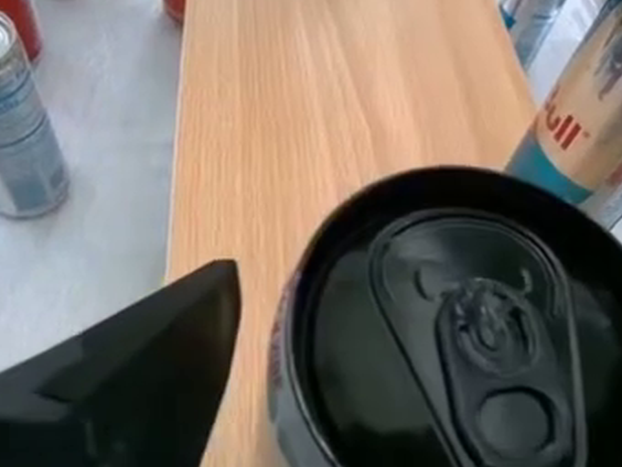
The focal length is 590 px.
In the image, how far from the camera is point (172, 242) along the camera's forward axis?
0.258 metres

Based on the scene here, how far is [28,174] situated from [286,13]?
188mm

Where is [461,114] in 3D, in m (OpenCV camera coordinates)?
(0.084, -0.066, 0.319)

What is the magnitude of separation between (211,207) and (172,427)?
0.191 meters

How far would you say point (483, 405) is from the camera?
77 millimetres

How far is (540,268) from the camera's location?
8.9cm

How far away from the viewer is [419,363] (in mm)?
81

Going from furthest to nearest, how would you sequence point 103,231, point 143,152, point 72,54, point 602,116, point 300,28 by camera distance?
point 72,54
point 143,152
point 103,231
point 300,28
point 602,116

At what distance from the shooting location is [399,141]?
0.302 meters

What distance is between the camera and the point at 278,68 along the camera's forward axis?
1.045 ft

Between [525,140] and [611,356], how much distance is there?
0.495 feet

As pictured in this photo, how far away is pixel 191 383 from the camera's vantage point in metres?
0.087

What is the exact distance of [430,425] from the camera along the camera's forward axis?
0.077m

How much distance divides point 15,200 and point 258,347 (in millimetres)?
240

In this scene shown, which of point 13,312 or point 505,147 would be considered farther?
point 13,312

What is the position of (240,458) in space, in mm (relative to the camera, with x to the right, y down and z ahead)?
(-24, 79, 219)

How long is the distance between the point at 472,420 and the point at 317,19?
30.8cm

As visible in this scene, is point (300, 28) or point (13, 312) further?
point (13, 312)

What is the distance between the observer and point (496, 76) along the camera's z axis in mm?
339

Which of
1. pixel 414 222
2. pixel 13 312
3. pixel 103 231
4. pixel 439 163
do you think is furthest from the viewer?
pixel 103 231

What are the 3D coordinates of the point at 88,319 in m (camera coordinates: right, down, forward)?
(-0.137, 0.053, 0.392)

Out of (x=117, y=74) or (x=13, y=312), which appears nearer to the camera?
(x=13, y=312)
